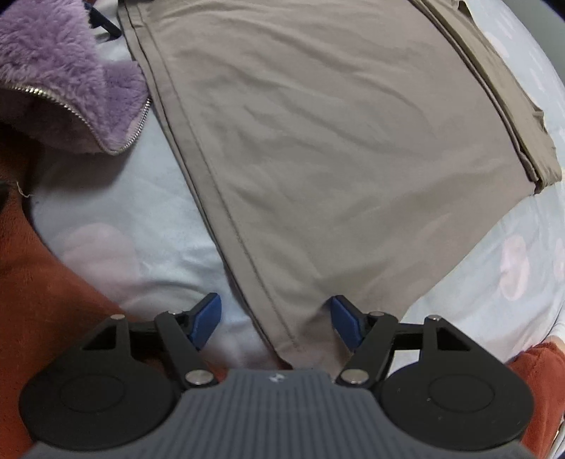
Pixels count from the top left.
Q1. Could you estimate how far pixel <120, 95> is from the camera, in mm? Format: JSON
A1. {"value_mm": 138}

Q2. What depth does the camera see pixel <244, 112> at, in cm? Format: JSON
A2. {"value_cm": 16.2}

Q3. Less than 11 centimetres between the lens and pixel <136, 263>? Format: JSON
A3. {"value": false}

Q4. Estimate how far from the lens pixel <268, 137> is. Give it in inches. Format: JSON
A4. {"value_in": 6.4}

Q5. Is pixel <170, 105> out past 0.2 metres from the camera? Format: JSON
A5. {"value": false}

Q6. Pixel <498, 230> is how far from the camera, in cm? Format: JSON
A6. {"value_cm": 18.6}

